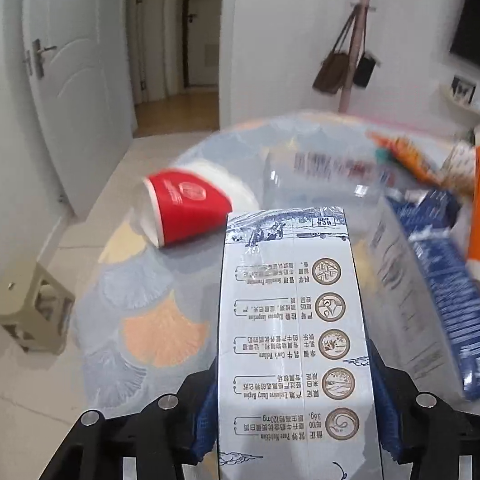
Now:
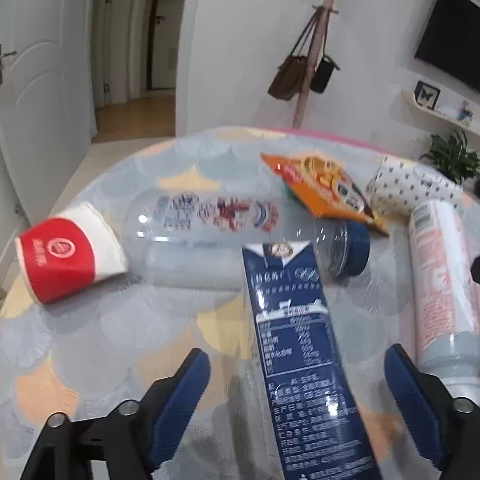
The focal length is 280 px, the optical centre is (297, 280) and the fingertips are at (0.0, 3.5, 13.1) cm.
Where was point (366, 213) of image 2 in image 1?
[444, 187]
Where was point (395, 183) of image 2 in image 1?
[465, 164]
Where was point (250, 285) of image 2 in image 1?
[400, 218]
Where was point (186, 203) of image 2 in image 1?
[320, 160]
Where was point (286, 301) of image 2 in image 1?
[429, 225]
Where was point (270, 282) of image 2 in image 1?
[413, 216]
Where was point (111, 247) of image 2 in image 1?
[244, 194]
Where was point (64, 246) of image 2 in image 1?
[194, 191]
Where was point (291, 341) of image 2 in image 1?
[438, 254]
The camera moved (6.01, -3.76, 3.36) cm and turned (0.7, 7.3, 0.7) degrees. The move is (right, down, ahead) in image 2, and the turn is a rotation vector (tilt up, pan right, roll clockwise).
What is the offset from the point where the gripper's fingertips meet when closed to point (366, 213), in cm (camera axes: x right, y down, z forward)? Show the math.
Same point in image 1: (444, 187)
Lens distortion: too large to triangulate
Depth: about 22.9 cm
Right of the camera: about 5.9 cm
Down from the camera: about -5.7 cm
Offset = (right, down, depth) - fingertips = (5.9, -5.7, 22.9) - (0.0, 3.5, 13.1) = (5.9, -9.2, 9.8) cm
Would the fingertips close on that exact spot? no
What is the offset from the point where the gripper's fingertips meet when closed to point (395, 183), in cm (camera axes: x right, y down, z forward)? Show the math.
Same point in image 1: (465, 164)
Lens distortion: too large to triangulate
Depth: about 22.4 cm
Right of the camera: about 8.5 cm
Down from the camera: about -8.4 cm
Offset = (right, down, depth) - fingertips = (8.5, -8.4, 22.4) - (0.0, 3.5, 13.1) = (8.5, -11.9, 9.3) cm
Would the fingertips close on that exact spot? no
